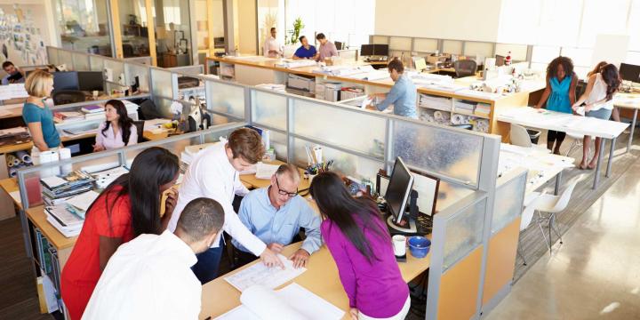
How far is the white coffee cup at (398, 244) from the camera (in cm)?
274.8
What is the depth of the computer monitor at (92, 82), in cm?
677.0
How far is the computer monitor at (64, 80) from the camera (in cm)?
655.9
